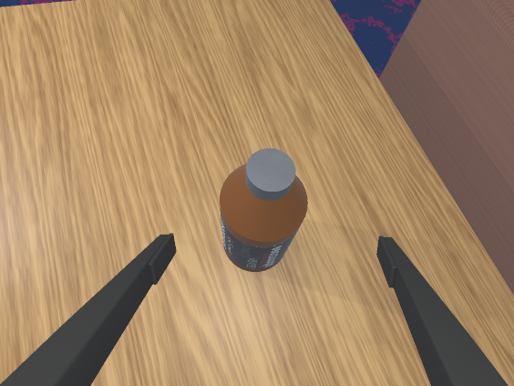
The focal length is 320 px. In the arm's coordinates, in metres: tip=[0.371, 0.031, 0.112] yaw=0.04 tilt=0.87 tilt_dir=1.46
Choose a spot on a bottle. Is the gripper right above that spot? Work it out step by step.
Bottle: at (262, 210)
Where the gripper would land if lowered straight down: (254, 294)
Error right in the image ≈ -0.005 m, after correcting for the viewing angle (in raw pixels, the point is right of the landing spot)
Error up in the image ≈ 0.035 m
Image right, in the arm's axes = (cos(yaw), sin(yaw)) = (cos(0.04), sin(0.04)) = (0.999, 0.040)
Image up, in the arm's axes = (-sin(yaw), cos(yaw)) = (-0.040, 0.999)
Move = error right × image right + error up × image up = -0.005 × (0.999, 0.040) + 0.035 × (-0.040, 0.999) = (-0.006, 0.035) m
Target = tip + move = (0.371, 0.031) + (-0.006, 0.035) = (0.365, 0.066) m
Distance to move = √((-0.006)² + 0.035²) = 0.036 m
Lined up (within 0.02 m)? 0.036 ≥ 0.02, so no
